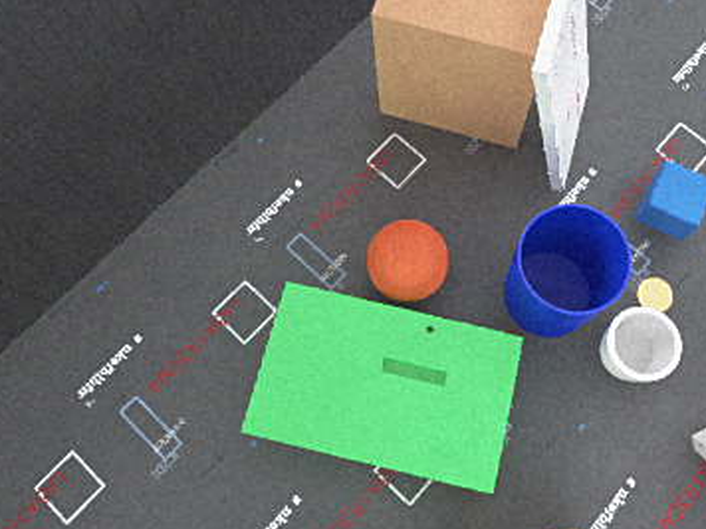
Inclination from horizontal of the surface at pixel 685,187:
0°
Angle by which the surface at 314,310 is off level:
0°
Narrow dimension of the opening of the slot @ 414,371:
0.9 cm
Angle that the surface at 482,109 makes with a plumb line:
0°
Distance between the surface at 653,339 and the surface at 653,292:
3.6 cm
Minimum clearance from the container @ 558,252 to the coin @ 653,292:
3.3 cm
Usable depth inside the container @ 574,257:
9.8 cm
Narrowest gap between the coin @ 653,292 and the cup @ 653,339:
1.3 cm
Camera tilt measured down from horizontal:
75°
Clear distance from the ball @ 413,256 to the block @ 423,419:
0.9 cm
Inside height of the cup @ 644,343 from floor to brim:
3.8 cm
